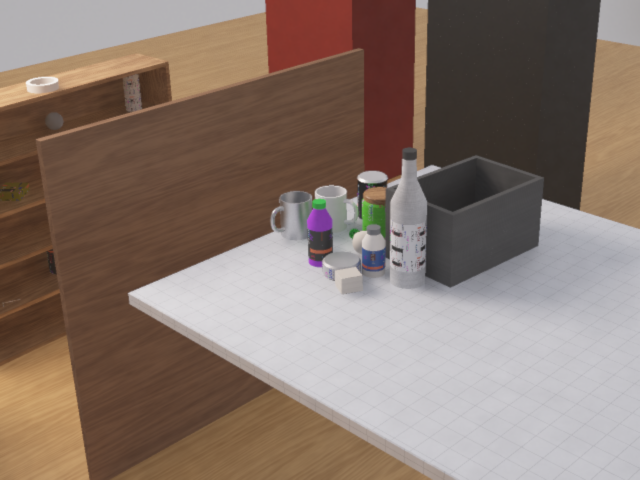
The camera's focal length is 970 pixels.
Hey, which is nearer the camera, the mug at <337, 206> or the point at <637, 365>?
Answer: The point at <637, 365>.
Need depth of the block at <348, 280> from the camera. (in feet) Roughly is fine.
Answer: 7 ft.
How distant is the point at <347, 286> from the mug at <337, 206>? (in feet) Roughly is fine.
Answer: 1 ft.
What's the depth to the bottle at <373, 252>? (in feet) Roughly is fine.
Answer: 7 ft.
